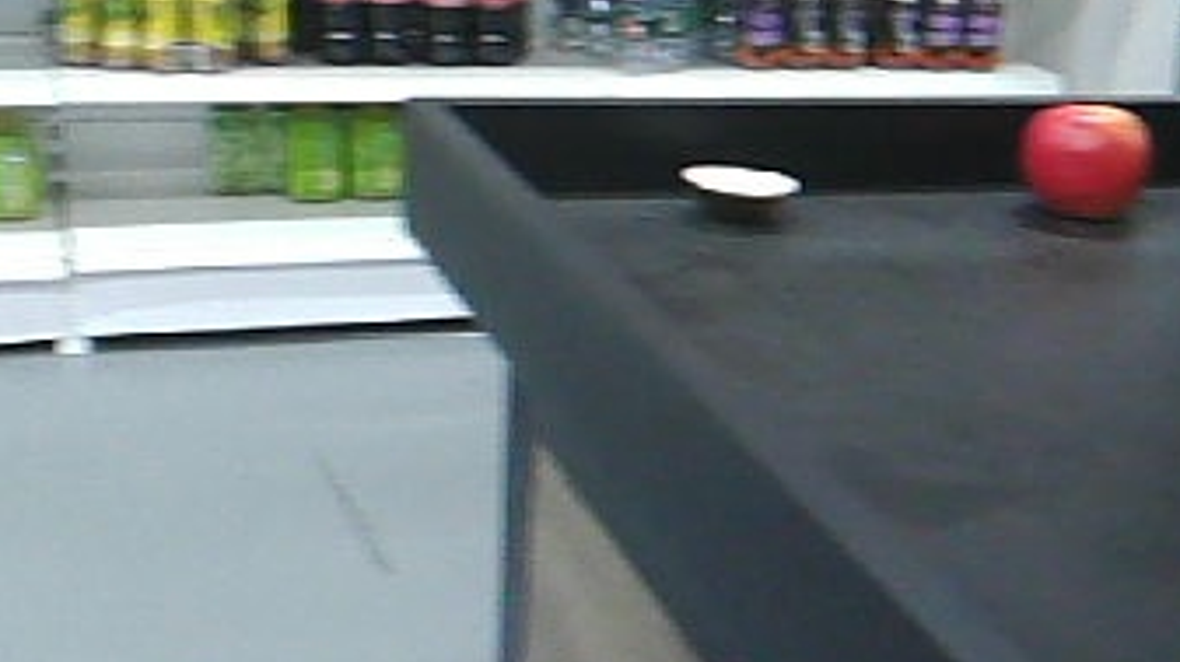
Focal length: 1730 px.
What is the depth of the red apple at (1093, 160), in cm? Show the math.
True size ≈ 9.5 cm
Endpoints: (1024, 152), (1149, 168)
Size in the image = √((1149 - 1024)² + (168 - 152)²) = 126 px
Distance = focal length × true size / size in the image = 1730 × 9.5 / 126 = 130.4 cm
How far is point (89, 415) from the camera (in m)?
2.61
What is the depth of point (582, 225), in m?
1.24
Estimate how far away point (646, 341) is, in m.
0.82
